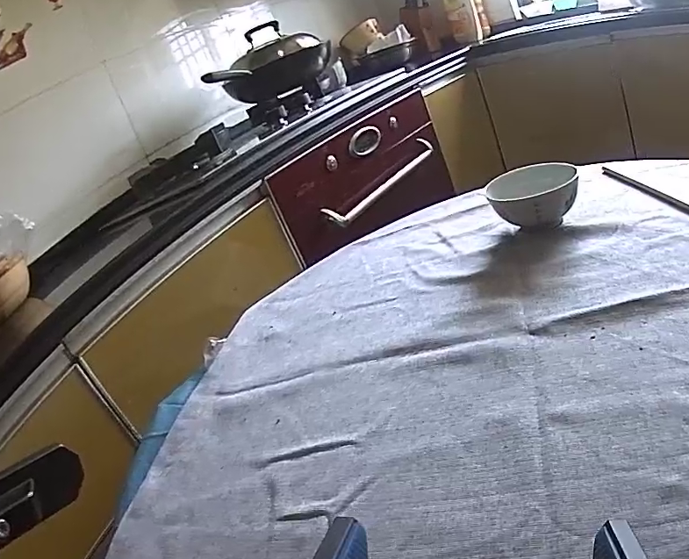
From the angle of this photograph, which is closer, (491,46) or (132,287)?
(132,287)

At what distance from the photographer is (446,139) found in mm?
1399

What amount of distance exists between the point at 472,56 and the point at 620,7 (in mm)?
609

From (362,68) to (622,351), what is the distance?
1.729m

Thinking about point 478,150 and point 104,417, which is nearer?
point 104,417

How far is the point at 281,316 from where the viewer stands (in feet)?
2.305

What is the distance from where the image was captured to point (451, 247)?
26.01 inches

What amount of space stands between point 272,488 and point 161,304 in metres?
0.413

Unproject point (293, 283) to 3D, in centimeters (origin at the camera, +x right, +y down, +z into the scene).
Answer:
(-7.4, 0.5, 78.2)

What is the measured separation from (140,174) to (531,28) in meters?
1.255

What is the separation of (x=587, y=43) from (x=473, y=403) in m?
1.347

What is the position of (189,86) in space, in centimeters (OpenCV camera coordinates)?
(-46.9, -56.6, 146.0)

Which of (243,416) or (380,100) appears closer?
(243,416)

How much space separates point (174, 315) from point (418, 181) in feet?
2.277

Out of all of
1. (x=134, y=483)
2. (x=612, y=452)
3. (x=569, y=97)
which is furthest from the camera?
(x=569, y=97)

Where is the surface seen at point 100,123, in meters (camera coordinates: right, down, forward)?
(-0.632, -0.413, 1.240)

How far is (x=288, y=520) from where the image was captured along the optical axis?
1.220 ft

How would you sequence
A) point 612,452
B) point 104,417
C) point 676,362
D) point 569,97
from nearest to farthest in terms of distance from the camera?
point 612,452 < point 676,362 < point 104,417 < point 569,97

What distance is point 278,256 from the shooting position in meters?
0.922

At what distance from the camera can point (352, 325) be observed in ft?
1.945

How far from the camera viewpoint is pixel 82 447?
621mm

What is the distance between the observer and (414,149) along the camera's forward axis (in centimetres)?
125.0

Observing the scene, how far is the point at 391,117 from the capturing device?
3.932 feet
